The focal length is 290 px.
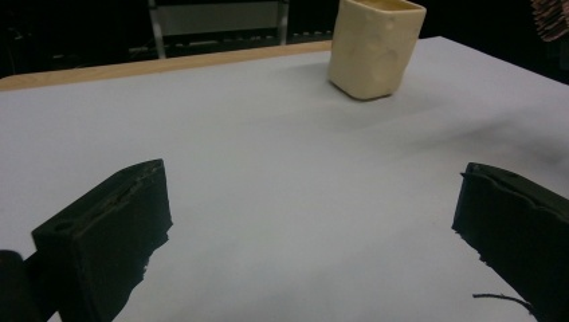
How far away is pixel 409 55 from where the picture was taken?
0.37m

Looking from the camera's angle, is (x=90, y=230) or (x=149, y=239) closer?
(x=90, y=230)

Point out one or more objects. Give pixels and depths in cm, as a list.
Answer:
- cup [375, 46]: 33.2 cm

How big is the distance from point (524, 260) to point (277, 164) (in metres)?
0.22

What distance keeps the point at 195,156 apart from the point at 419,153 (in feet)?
0.75

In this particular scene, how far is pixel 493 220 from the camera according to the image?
7.6cm

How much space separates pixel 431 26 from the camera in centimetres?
98.3

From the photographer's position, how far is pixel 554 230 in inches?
2.45

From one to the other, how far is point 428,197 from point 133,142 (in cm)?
28.2

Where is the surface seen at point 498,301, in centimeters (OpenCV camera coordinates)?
(14.2, 9.2, 19.1)

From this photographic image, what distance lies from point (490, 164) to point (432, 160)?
63 millimetres

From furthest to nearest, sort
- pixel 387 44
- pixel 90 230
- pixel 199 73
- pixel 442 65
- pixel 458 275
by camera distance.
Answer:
1. pixel 442 65
2. pixel 199 73
3. pixel 387 44
4. pixel 458 275
5. pixel 90 230

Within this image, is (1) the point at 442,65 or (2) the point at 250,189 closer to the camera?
(2) the point at 250,189

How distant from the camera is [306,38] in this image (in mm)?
2387

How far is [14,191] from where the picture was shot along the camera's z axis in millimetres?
227

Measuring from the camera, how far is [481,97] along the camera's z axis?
1.398ft

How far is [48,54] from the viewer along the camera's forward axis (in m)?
1.51

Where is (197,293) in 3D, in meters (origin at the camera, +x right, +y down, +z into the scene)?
(-0.053, 0.081, 0.179)
